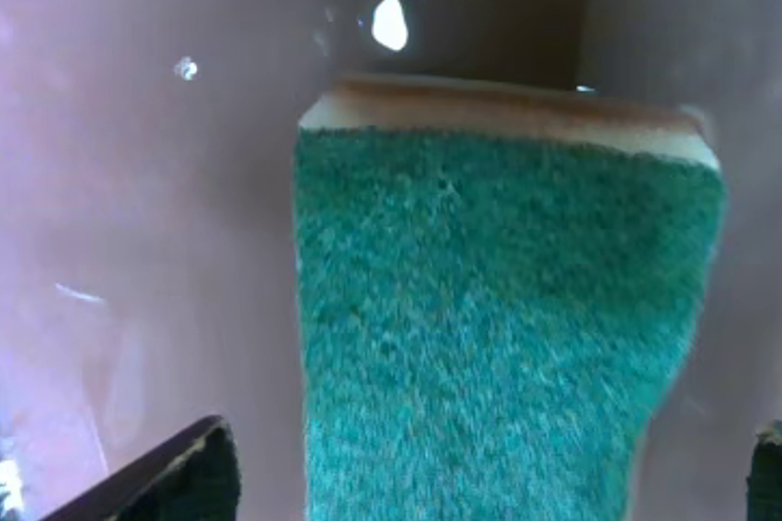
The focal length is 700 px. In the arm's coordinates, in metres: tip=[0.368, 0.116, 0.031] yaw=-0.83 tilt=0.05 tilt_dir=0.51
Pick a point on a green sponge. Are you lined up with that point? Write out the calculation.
Green sponge: at (508, 254)
Where the gripper would land: (488, 405)
Gap right in the image ≈ 0.003 m
Gap up in the image ≈ 0.024 m
Image right, in the arm's axes = (cos(yaw), sin(yaw)) = (cos(-0.83), sin(-0.83)) = (0.675, -0.738)
Image up, in the arm's axes = (-sin(yaw), cos(yaw)) = (0.738, 0.675)
Move = gap right × image right + gap up × image up = 0.003 × (0.675, -0.738) + 0.024 × (0.738, 0.675) = (0.020, 0.014) m
New position = tip + move = (0.368, 0.116) + (0.020, 0.014) = (0.388, 0.130) m
Distance to move = √(0.020² + 0.014²) = 0.024 m
Lined up (within 0.02 m)? 0.024 ≥ 0.02, so no
